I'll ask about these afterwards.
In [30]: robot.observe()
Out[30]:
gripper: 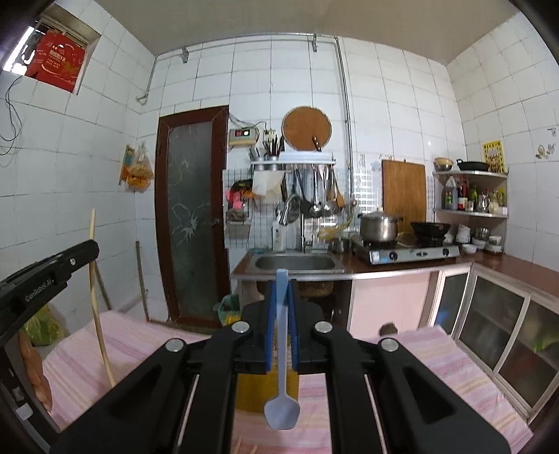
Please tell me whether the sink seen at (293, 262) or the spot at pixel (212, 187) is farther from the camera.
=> spot at pixel (212, 187)
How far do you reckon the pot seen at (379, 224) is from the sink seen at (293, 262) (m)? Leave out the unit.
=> 0.55
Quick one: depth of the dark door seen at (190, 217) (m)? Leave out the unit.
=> 1.63
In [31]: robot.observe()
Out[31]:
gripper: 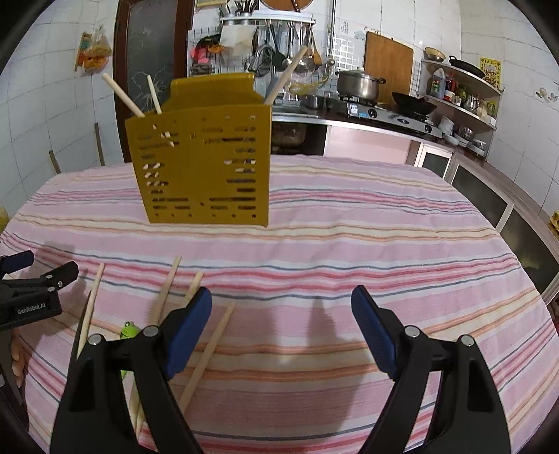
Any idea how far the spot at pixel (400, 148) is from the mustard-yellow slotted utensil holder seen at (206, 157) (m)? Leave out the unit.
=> 1.22
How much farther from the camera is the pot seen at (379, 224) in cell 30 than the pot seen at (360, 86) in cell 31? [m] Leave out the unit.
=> 0.26
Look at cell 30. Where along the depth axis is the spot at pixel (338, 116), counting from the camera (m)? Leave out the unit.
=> 1.48
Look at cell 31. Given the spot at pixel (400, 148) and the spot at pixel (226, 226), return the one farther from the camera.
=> spot at pixel (400, 148)
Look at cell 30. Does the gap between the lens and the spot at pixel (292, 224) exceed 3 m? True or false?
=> false
